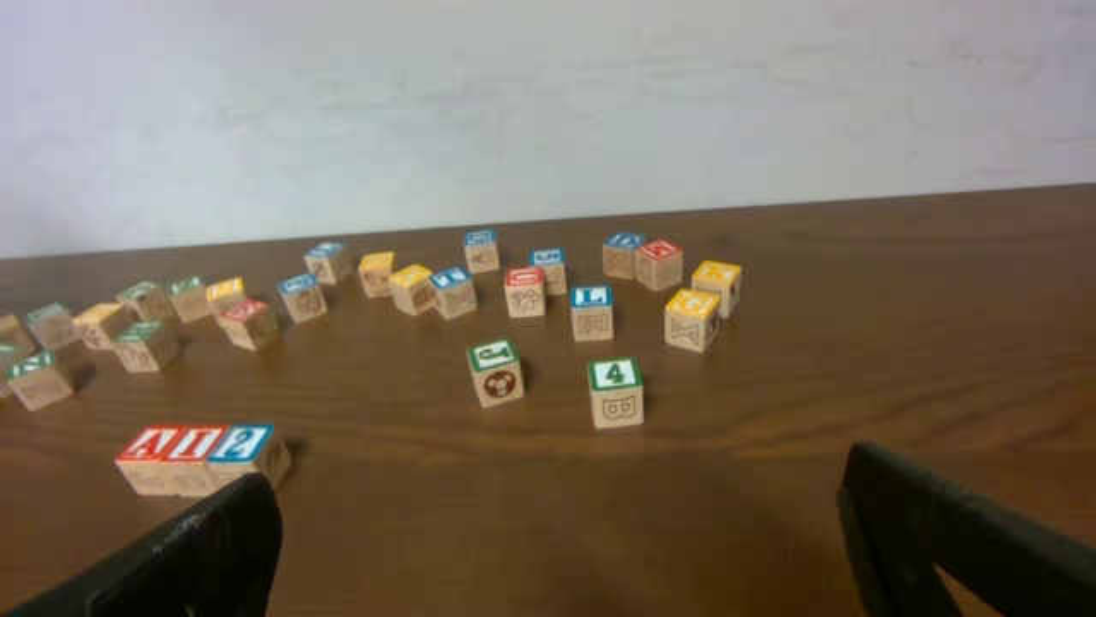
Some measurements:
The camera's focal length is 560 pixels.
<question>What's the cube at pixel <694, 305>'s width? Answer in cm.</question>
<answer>3.6 cm</answer>
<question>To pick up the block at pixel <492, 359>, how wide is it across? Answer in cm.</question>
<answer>3.0 cm</answer>
